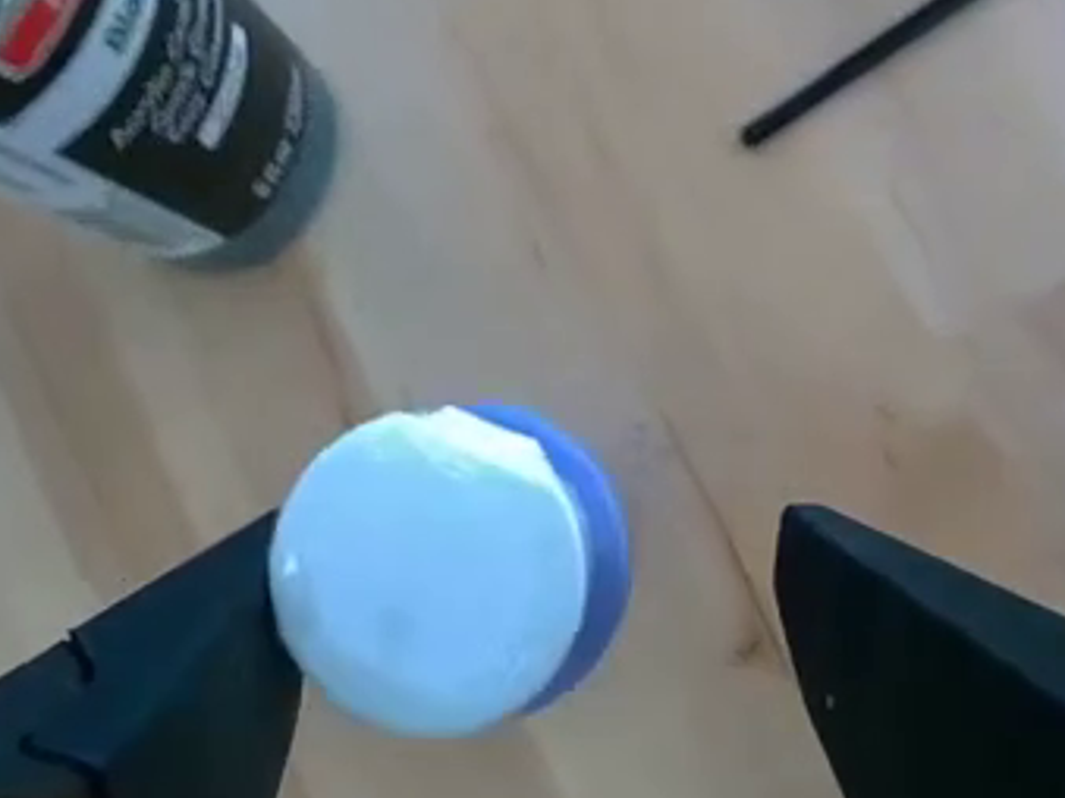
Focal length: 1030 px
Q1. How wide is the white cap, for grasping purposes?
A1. 2.6cm or so.

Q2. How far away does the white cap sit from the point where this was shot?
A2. 8.2cm or so.

